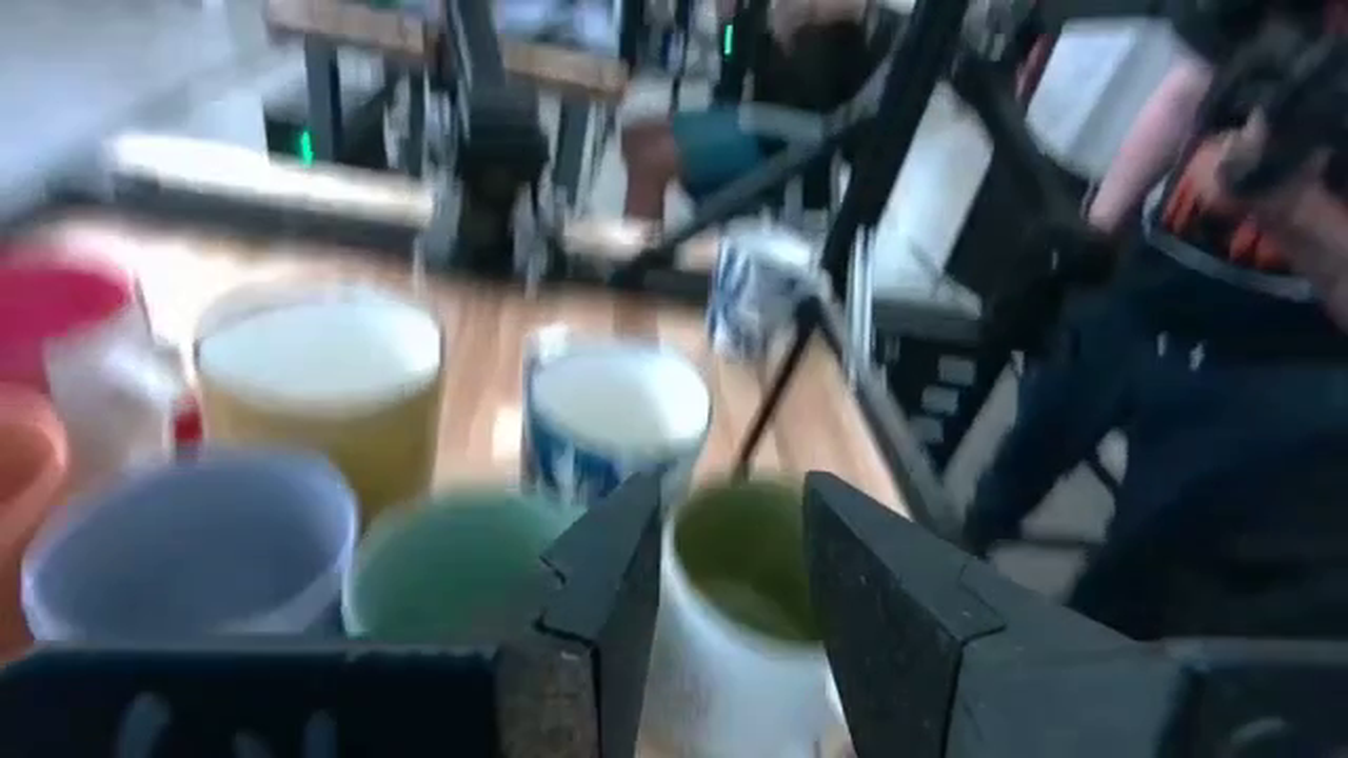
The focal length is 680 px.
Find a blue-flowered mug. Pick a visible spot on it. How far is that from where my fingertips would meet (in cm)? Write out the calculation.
Where the fingertips would meet: pixel (742, 504), depth ≈ 11.0 cm
Blue-flowered mug: pixel (616, 392), depth ≈ 31.2 cm
Forward = object depth − fingertip depth = 31.2 − 11.0 = 20.2 cm
Right of the fingertips ≈ -3.9 cm
Down from the fingertips ≈ -1.6 cm
Straight-line distance = √(forward² + right² + down²) = √(20.2² + (-3.9)² + (-1.6)²) = 20.6 cm
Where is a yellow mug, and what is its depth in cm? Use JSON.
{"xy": [316, 356], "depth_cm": 29.5}
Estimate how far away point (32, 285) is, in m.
0.30
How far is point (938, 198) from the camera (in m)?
3.59
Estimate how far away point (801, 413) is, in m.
0.61
